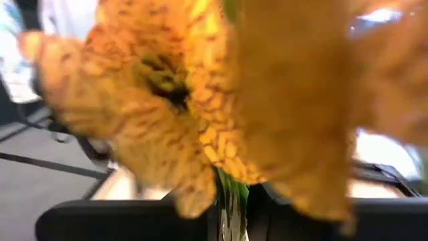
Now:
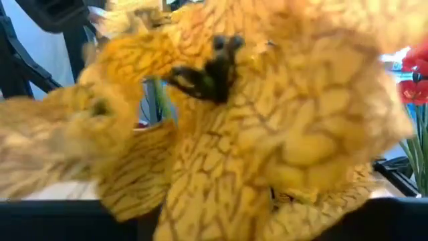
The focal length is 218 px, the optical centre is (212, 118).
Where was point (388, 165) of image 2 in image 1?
[405, 182]
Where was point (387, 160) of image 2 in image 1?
[405, 179]
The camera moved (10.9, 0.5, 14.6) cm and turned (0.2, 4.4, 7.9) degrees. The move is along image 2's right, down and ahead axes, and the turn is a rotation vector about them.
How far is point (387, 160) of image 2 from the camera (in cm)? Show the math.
Match in image 1: (405, 179)
Lens distortion: small
Without the rotation = (405, 179) rotated by (-0.2, -4.4, -7.9) degrees = (383, 152)
Shift in y = 152 - 160 = -8 px, too small to triangulate
Estimated depth ~ 45.6 cm
